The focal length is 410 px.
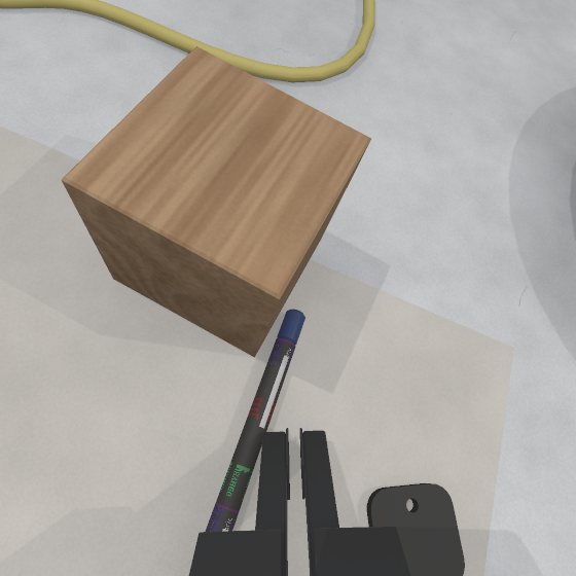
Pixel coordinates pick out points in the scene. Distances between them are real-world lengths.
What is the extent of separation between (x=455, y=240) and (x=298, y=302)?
78 millimetres

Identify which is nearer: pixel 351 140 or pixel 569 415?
pixel 351 140

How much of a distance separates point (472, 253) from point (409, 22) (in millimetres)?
150

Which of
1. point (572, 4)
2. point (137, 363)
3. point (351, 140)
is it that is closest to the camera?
point (351, 140)

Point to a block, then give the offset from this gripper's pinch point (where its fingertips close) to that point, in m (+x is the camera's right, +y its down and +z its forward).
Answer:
(215, 195), offset (-0.019, -0.071, -0.030)

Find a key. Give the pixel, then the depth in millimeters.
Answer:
(421, 527), 126 millimeters

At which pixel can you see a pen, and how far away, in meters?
[256, 425], 0.126 meters

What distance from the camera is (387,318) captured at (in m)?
0.156

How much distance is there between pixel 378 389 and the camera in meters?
0.144

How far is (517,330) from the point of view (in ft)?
0.542

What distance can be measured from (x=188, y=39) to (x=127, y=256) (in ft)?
0.421

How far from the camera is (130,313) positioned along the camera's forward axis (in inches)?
5.50

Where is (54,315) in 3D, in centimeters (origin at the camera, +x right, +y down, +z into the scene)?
(-7.8, 0.9, 13.5)

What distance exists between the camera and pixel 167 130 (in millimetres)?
102

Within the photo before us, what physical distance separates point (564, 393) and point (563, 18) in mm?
252

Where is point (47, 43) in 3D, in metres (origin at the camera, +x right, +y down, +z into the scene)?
(-0.107, -0.109, 0.181)

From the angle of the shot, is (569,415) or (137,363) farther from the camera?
(569,415)

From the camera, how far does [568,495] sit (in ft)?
0.467

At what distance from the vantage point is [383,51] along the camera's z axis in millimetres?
219

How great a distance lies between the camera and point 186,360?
0.137 meters
